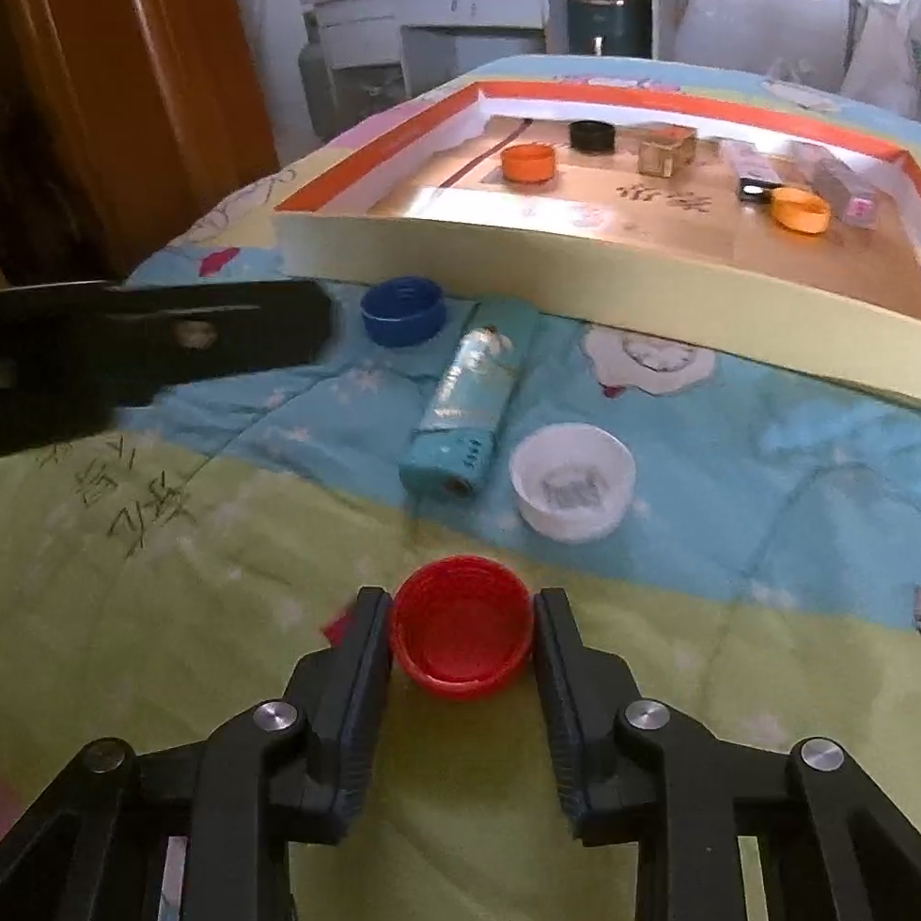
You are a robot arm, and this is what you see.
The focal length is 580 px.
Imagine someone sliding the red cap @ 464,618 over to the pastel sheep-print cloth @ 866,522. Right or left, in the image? right
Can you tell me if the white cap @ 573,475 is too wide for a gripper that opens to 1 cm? yes
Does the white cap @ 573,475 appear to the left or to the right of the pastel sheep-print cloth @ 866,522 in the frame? left
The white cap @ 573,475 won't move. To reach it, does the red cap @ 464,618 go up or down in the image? up
